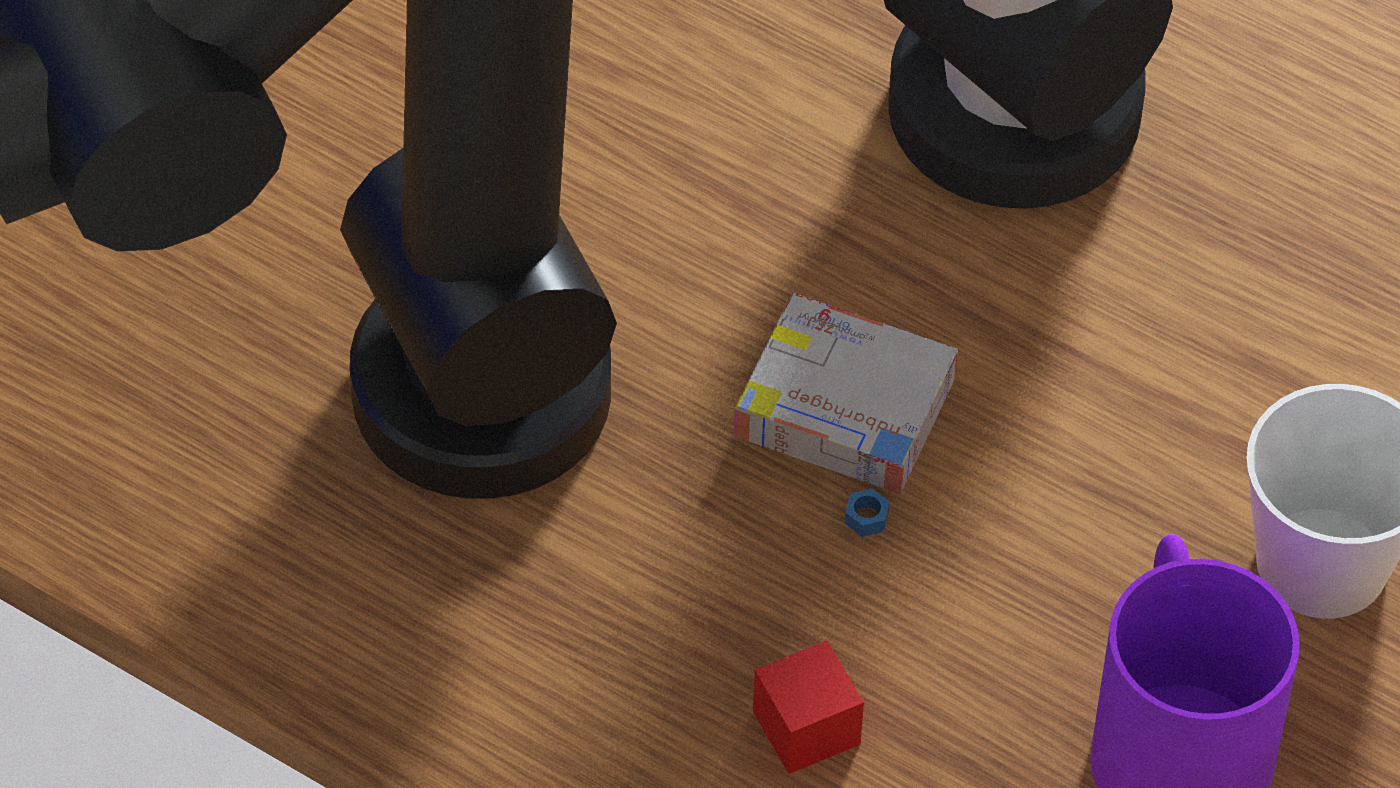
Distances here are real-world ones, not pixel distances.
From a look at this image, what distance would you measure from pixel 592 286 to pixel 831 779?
0.26 m

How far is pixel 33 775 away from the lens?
3109mm

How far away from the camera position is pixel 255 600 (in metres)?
2.40

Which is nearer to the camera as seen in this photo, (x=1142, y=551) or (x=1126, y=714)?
(x=1126, y=714)

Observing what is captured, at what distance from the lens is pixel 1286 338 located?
2.50 metres

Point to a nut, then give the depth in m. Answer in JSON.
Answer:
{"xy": [867, 501], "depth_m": 2.433}

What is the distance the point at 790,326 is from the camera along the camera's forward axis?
8.091 ft

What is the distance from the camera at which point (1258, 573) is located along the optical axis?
7.936ft

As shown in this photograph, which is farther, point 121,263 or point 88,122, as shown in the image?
point 121,263

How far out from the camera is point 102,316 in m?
2.50

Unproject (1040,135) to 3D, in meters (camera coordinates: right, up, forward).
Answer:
(0.167, 0.127, 2.486)

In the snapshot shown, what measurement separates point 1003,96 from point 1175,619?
0.30m

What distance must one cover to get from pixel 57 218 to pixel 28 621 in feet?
2.27

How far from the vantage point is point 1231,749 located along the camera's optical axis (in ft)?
7.45

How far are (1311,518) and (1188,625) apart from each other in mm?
129

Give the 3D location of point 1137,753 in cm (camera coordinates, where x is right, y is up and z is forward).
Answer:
(19.8, -16.3, 228.9)

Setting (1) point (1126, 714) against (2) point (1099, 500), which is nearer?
(1) point (1126, 714)

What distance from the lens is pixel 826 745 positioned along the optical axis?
7.695ft

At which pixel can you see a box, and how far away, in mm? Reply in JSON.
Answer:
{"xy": [846, 393], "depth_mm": 2444}
